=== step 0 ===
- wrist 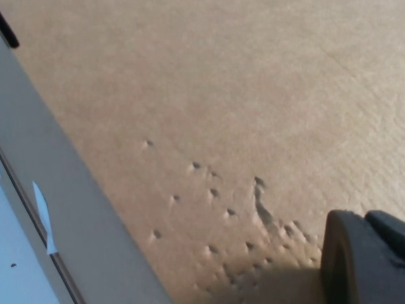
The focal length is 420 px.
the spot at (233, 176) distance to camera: 13 cm
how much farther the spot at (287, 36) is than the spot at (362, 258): 9 cm
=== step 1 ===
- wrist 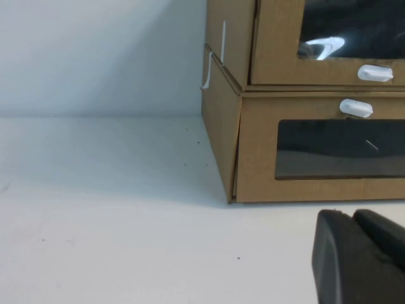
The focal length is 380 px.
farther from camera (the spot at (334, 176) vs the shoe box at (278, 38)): The spot at (334, 176)
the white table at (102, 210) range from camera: 45 cm
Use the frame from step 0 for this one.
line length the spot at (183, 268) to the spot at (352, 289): 4 cm
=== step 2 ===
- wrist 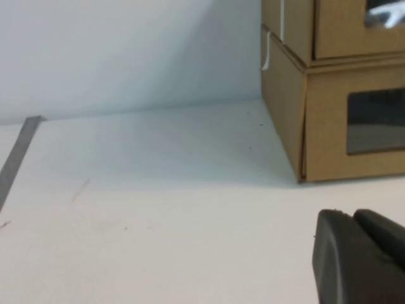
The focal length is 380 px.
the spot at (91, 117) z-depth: 67 cm
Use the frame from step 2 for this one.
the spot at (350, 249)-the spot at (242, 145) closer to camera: The spot at (350, 249)
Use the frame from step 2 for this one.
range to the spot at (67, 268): 36 cm
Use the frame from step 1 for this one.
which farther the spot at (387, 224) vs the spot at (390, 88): The spot at (390, 88)
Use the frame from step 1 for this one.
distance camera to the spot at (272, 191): 45 cm
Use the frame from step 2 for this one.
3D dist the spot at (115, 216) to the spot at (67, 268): 8 cm
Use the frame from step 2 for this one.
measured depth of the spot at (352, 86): 39 cm
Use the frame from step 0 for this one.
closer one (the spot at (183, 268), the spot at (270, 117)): The spot at (183, 268)
